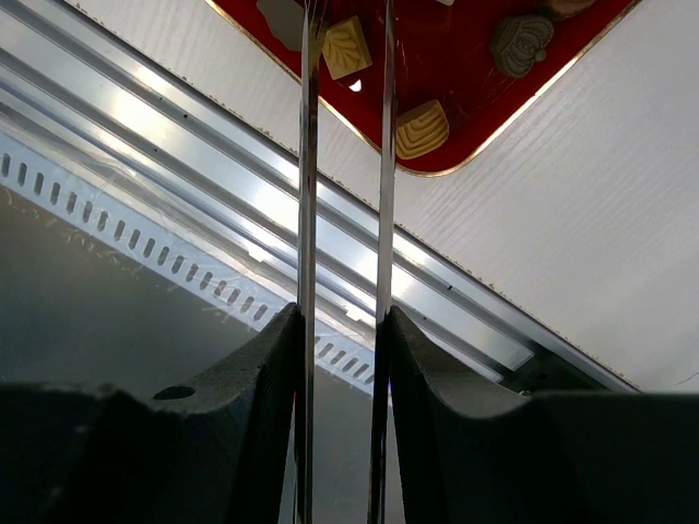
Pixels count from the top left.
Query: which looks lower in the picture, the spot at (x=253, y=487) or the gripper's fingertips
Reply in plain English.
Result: In the picture, the spot at (x=253, y=487) appears lower than the gripper's fingertips.
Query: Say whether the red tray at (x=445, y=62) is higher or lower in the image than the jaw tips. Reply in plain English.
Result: In the image, the red tray at (x=445, y=62) appears higher than the jaw tips.
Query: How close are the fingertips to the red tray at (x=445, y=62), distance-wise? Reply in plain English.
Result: The distance separating the red tray from the fingertips is 13.6 cm.
